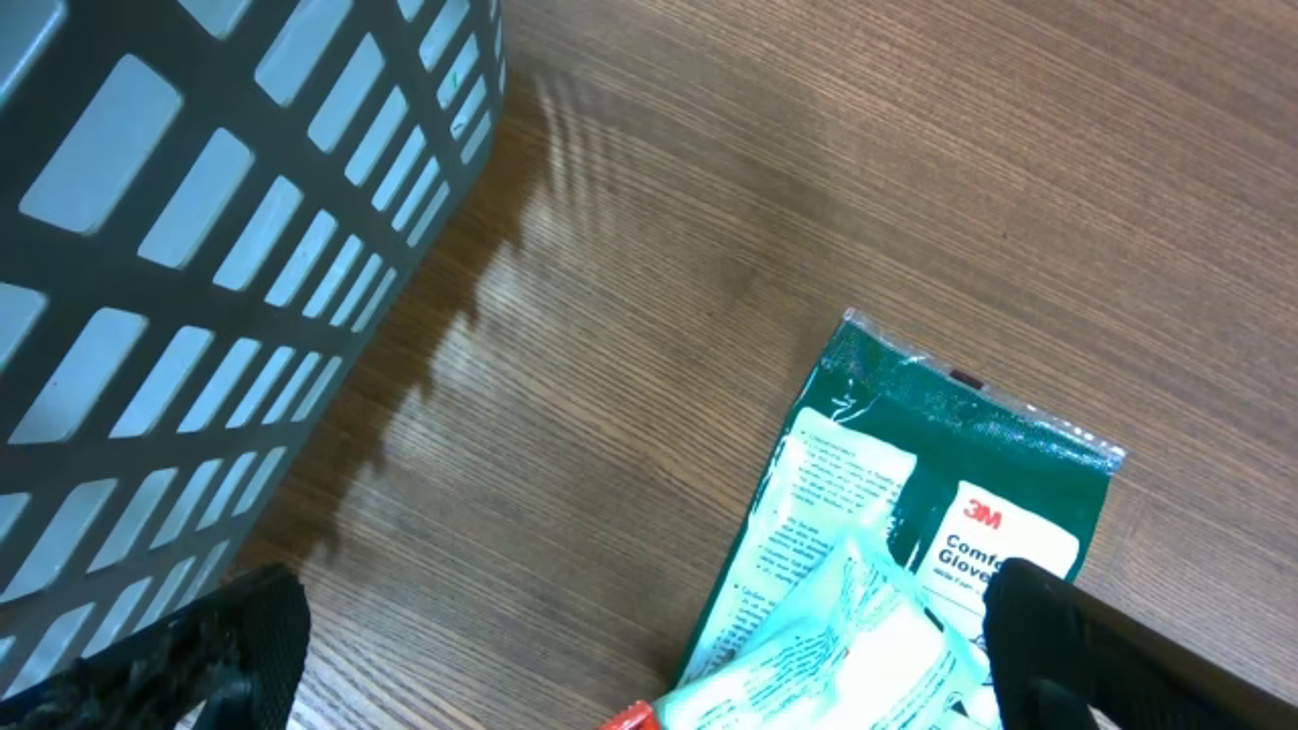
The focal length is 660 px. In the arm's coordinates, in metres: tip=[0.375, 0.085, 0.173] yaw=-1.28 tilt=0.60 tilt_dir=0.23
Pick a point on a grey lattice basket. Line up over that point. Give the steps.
Grey lattice basket: at (246, 140)
Going straight down, the gripper lands at: (632, 507)
Gap right in the picture ~ -0.074 m
Gap up in the picture ~ 0.077 m
Picture right, in the arm's axes = (cos(yaw), sin(yaw)) = (cos(-1.28), sin(-1.28)) = (0.287, -0.958)
Picture up, in the arm's axes = (-sin(yaw), cos(yaw)) = (0.958, 0.287)
Move = gap right * picture right + gap up * picture up = -0.074 * (0.287, -0.958) + 0.077 * (0.958, 0.287) = (0.053, 0.093) m
Target = tip + move = (0.375, 0.085) + (0.053, 0.093) = (0.428, 0.178) m
Distance to move = sqrt(0.053**2 + 0.093**2) = 0.107 m
Lined up before moving (within 0.02 m)? 0.107 >= 0.02, so no
